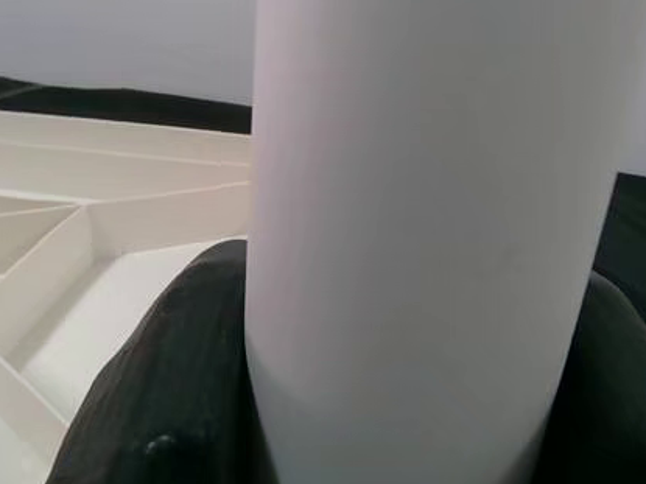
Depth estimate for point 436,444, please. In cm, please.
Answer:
~5.9cm
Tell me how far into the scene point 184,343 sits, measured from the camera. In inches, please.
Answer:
~2.5in
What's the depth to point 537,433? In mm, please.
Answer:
~64mm
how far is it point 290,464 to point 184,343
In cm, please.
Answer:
~1.6cm
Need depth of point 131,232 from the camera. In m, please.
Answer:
~0.333m
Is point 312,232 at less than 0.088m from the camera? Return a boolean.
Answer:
true
